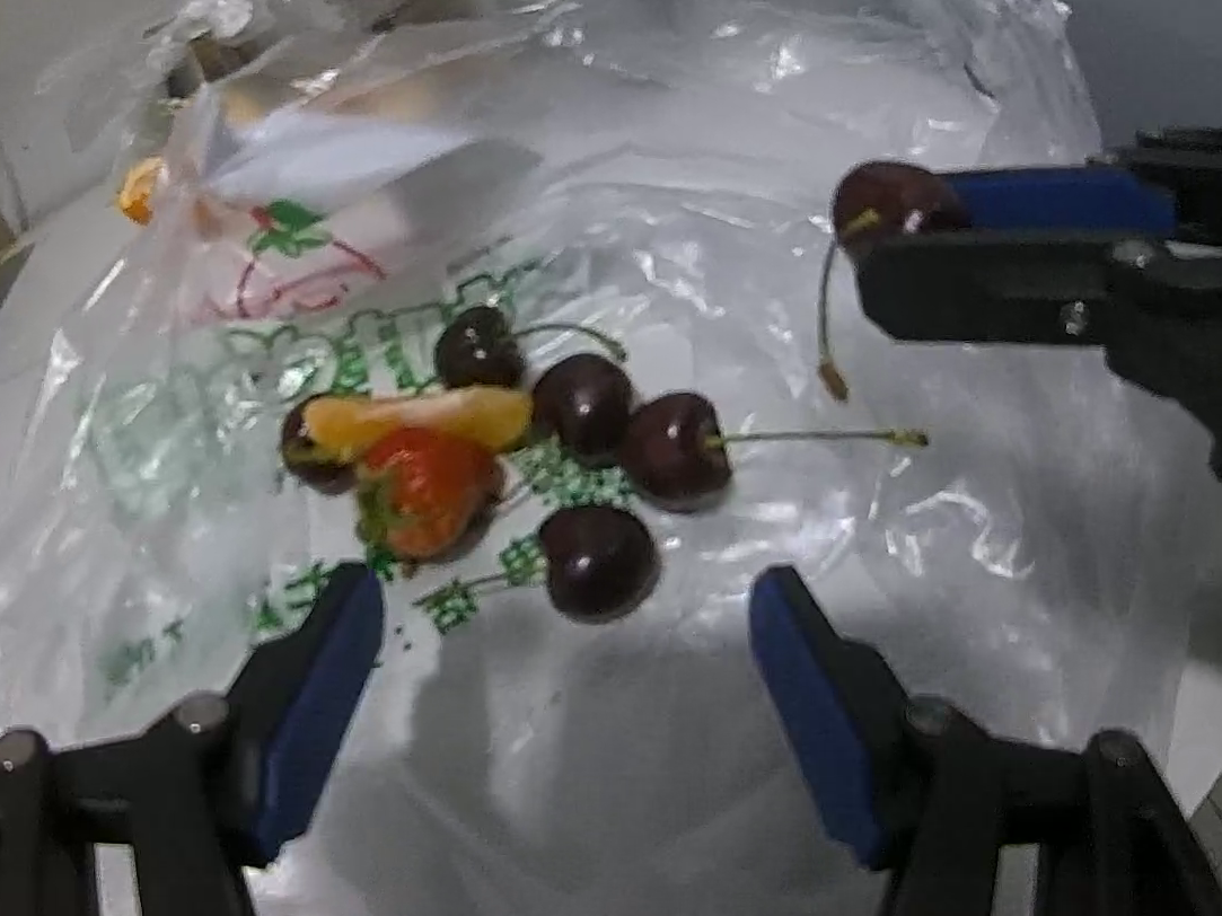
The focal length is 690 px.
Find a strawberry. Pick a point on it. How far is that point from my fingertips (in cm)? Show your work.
Where the fingertips would meet: at (558, 585), depth ≈ 13.1 cm
Strawberry: at (424, 482), depth ≈ 15.8 cm
Forward = object depth - fingertip depth = 15.8 - 13.1 = 2.7 cm
Right of the fingertips ≈ -3.1 cm
Down from the fingertips ≈ -1.7 cm
Total distance = sqrt(forward^2 + right^2 + down^2) = sqrt(2.7^2 + (-3.1)^2 + (-1.7)^2) = 4.4 cm
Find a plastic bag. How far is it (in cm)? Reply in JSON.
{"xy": [568, 899], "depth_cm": 11.1}
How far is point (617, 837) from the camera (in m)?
0.119
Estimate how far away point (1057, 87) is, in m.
0.108
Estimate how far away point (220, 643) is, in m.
0.165
